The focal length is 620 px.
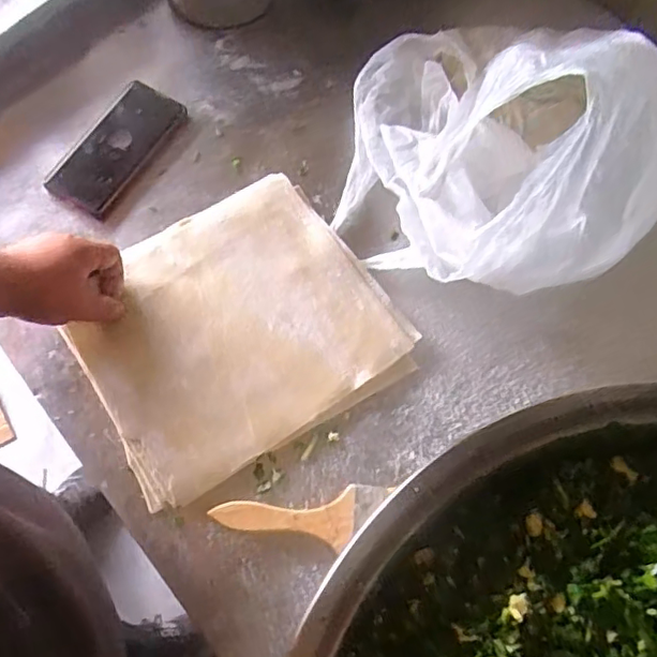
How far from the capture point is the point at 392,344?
599 mm

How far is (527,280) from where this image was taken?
1.689 feet

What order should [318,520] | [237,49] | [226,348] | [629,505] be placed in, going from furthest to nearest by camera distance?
[237,49], [226,348], [318,520], [629,505]

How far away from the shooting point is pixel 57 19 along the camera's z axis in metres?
0.716

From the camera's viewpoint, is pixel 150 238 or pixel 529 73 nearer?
pixel 529 73

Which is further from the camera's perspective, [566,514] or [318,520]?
[318,520]

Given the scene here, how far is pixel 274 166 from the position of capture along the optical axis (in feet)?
2.233

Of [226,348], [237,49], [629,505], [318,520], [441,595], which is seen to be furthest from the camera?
[237,49]

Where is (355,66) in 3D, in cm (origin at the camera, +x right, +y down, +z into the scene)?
(2.9, -28.8, 69.5)

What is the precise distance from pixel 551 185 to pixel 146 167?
41.2cm

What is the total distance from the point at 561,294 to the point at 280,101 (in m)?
0.371

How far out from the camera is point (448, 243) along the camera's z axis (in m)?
0.542

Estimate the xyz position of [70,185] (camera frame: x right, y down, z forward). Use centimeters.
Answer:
(-26.6, -14.7, 63.4)

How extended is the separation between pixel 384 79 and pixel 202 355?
1.175 ft

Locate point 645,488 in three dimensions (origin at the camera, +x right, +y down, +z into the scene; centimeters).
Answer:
(23.8, 12.0, 46.7)

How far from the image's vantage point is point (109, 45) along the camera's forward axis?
74.2cm

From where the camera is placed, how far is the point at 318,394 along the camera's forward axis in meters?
0.575

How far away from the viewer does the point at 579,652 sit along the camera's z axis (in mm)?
408

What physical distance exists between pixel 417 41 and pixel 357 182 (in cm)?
16.7

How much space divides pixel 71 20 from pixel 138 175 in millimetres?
226

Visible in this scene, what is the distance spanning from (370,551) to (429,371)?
24.5 centimetres

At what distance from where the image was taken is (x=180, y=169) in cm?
66.3
